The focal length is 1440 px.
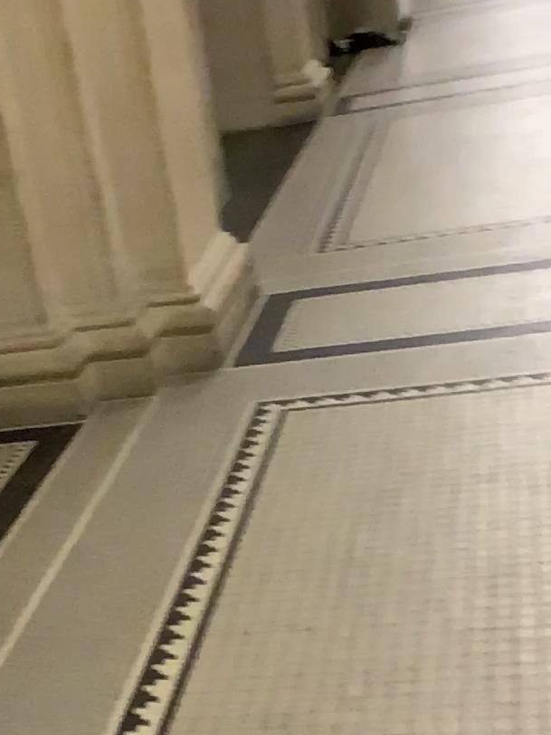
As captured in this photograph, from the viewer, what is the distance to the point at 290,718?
2.51 meters

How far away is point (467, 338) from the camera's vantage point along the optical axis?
14.5 feet

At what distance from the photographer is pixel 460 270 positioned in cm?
501

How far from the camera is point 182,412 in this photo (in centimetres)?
418

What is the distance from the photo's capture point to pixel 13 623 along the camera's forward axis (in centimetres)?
303

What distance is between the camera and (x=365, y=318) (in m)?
4.70

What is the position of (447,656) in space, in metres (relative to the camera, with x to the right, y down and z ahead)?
(0.32, 0.54, 2.64)

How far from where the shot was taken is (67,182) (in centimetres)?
437

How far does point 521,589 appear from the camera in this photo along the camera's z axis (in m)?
2.85

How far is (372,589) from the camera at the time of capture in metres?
2.94
